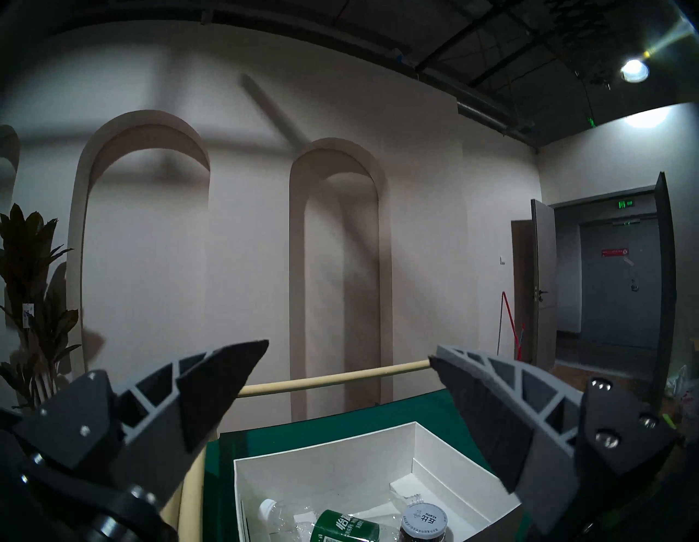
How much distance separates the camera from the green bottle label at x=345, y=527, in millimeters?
about 261 millimeters

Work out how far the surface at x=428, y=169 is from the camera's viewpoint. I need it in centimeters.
about 231.9 centimeters

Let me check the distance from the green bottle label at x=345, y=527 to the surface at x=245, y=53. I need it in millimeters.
about 2440 millimeters

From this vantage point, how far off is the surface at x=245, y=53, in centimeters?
about 167.2 centimeters

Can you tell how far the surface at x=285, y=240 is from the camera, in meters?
about 1.736 meters

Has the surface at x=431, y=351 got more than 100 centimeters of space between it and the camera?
yes

